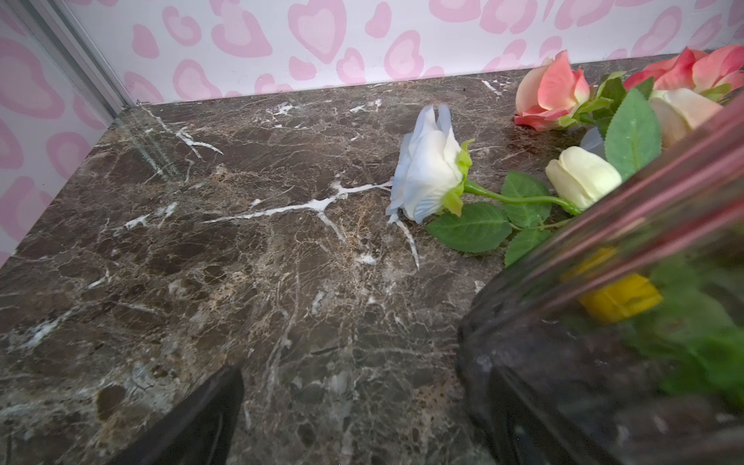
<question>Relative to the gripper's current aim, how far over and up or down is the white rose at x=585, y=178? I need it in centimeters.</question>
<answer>right by 14.8, up by 3.9</answer>
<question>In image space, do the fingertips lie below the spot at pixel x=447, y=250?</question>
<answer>yes</answer>
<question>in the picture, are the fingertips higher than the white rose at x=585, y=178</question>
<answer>no</answer>
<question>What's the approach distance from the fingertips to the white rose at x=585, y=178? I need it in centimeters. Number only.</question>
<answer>10.8</answer>
